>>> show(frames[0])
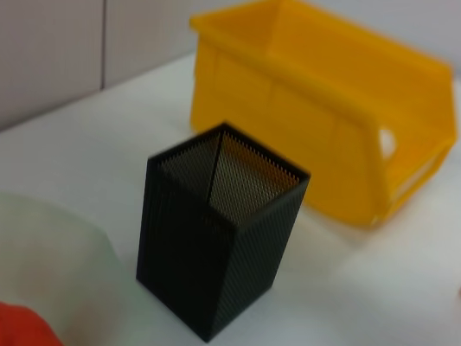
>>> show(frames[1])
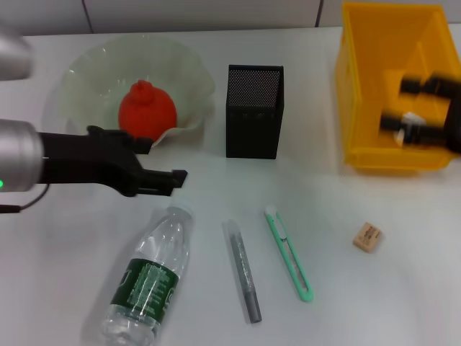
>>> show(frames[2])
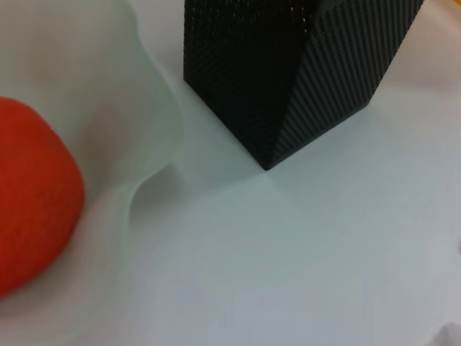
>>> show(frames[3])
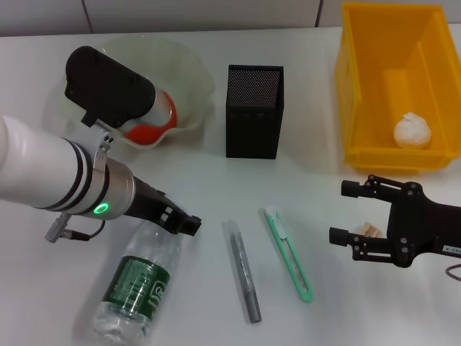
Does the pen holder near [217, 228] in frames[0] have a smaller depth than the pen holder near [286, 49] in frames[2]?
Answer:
No
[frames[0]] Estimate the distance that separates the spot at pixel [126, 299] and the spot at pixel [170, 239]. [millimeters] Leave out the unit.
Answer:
43
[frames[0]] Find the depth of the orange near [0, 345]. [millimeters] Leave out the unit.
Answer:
241
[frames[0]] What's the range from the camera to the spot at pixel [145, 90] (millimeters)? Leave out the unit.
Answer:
573
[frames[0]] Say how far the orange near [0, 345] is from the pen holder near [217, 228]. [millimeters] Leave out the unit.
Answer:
119
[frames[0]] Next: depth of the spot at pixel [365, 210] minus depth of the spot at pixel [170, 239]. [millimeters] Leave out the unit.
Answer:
101
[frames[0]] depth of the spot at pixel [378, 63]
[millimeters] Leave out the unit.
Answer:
494
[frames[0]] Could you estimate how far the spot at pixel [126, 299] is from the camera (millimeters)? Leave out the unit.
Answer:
300
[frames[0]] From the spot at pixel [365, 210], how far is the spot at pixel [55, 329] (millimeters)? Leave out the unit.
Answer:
244
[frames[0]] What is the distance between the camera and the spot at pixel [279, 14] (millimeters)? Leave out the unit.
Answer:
541
